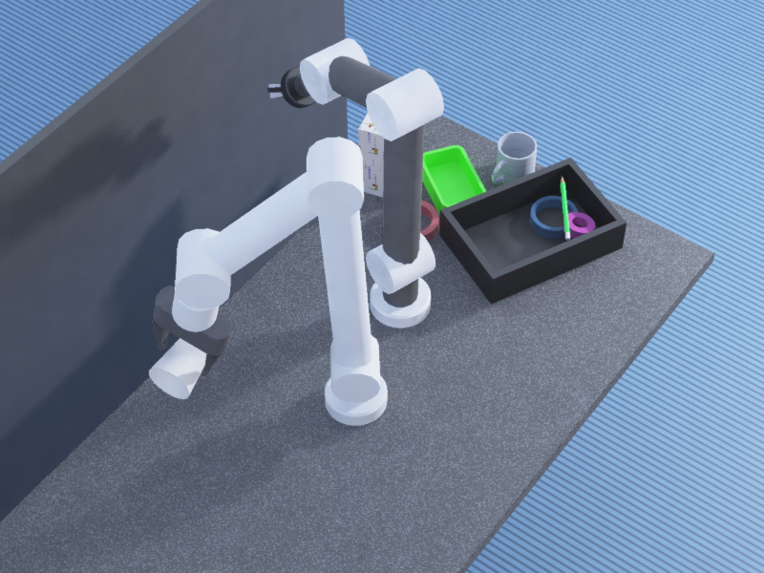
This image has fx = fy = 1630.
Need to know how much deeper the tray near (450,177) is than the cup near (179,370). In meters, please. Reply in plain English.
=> Looks like 0.51 metres.
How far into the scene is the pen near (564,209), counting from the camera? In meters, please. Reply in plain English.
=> I'd estimate 3.17 metres.
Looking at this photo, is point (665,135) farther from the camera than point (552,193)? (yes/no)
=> yes
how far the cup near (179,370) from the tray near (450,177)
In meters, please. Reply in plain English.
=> Somewhere around 0.80 metres.
